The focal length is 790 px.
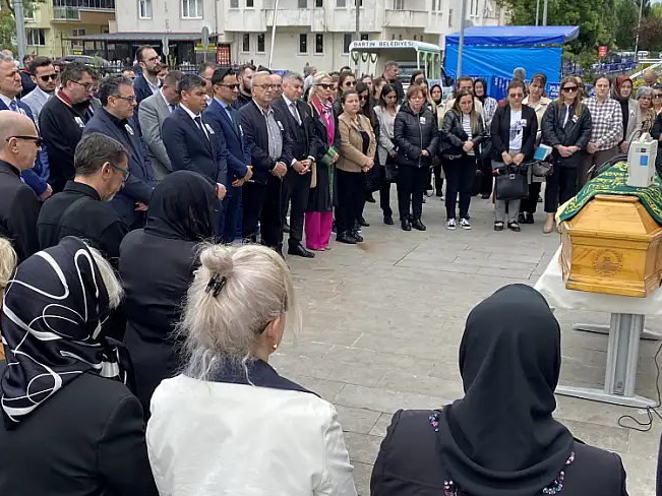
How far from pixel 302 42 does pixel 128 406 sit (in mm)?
48593

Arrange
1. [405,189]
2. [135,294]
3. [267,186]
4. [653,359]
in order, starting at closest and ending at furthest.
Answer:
[135,294] → [653,359] → [267,186] → [405,189]

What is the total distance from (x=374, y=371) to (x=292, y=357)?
66cm

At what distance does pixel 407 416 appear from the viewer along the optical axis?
1.81m

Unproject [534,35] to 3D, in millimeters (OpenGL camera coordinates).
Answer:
(6667, 6973, -26045)

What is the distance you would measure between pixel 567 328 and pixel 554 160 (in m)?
3.66

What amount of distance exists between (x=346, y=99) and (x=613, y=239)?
5.01 metres

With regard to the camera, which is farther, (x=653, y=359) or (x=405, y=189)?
(x=405, y=189)

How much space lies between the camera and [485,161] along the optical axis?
31.9ft

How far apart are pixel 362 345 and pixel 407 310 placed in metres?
0.94

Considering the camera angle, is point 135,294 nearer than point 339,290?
Yes

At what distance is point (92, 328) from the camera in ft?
6.87

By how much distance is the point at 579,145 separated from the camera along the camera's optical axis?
9.10 meters

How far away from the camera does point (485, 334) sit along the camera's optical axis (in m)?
1.65

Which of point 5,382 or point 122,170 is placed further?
point 122,170

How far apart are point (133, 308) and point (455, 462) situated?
1.94 metres

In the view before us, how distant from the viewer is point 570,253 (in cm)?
457

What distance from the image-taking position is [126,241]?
11.0 ft

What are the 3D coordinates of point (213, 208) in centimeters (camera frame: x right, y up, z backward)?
(-52, 17, -348)

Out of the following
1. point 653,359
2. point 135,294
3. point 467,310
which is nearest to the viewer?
point 135,294

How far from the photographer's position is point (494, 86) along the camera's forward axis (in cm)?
2317

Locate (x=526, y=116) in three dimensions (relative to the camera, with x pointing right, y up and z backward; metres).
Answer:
(2.29, 1.54, -9.29)

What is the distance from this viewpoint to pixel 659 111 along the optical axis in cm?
983
